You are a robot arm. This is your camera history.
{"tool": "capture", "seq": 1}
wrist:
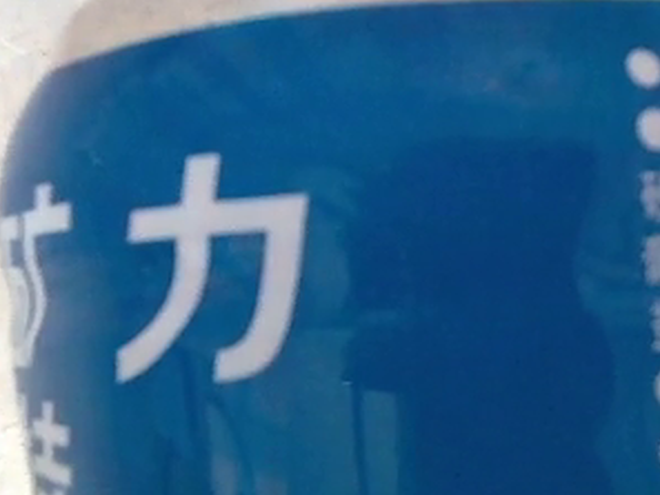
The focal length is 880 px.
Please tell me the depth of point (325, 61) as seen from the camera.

55 mm

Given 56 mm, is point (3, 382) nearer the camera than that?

no

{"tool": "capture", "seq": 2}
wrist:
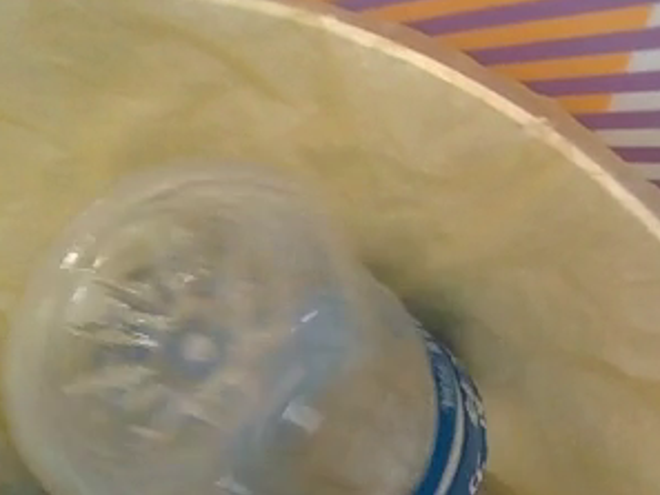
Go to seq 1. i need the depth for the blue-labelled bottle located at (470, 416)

50 mm

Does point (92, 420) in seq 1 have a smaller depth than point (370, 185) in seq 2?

yes

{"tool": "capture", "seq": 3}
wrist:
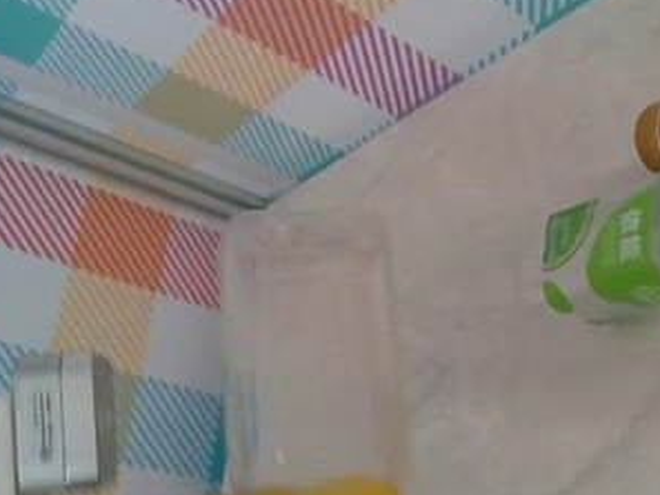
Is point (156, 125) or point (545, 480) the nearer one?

point (545, 480)

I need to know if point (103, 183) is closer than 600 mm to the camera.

no

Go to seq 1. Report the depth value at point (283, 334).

53 mm

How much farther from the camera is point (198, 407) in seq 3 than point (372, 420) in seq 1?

845 mm

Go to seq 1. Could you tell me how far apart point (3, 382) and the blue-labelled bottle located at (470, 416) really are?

93 mm

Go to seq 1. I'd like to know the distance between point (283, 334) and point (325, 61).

17 mm

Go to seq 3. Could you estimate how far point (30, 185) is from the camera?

871 mm

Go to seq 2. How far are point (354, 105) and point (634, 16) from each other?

56 mm

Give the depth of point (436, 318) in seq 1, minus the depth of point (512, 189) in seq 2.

-115 mm

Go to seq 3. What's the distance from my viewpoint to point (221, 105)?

816 mm

